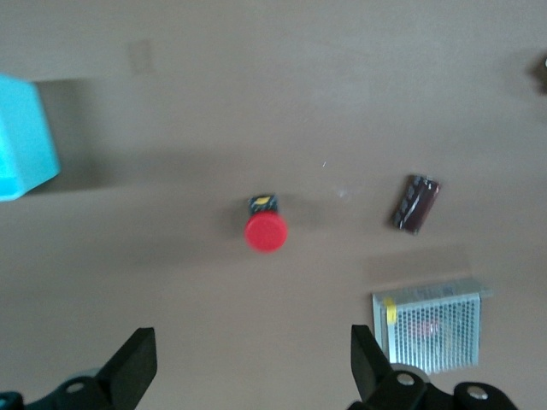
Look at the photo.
[request] Relative to the camera, is the red cap at [266, 232] farther off than the spot at pixel [263, 377]?
A: No B: Yes
[reply] A
[request] What's the z-distance of the spot at pixel [269, 92] from the camera?
A: 33.3cm B: 13.7cm C: 8.8cm D: 21.4cm
[reply] A
[request] Quick one: depth of the cyan box at [25, 140]?
A: 16.0cm B: 29.4cm
[reply] B
[request] Along the viewing direction, how far away is the spot at pixel [526, 295]?
A: 19.9cm B: 13.7cm C: 28.9cm D: 41.9cm
[reply] D
